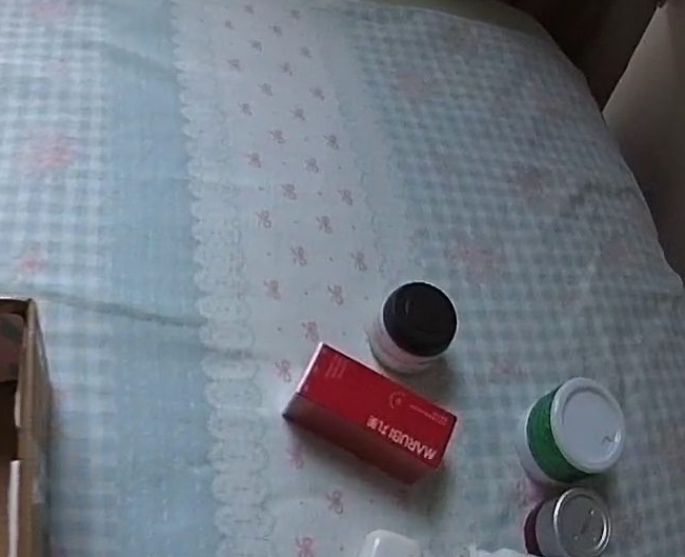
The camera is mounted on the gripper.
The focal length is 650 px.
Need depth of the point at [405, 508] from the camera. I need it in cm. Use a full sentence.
The distance between the lens and the point at [405, 508] is 41.3 centimeters.

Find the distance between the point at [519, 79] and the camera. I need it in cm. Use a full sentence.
The range from the camera to the point at [519, 79] is 70.6 centimeters.

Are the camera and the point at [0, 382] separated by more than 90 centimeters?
no

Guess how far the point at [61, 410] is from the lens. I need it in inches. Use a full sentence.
In this image, the depth of the point at [61, 410] is roughly 14.7 inches.

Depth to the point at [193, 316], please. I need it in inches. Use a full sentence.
The distance between the lens and the point at [193, 316] is 17.1 inches.

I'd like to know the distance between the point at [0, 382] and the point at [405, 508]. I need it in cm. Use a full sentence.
From the point at [0, 382] to the point at [405, 508] it is 27.8 centimeters.

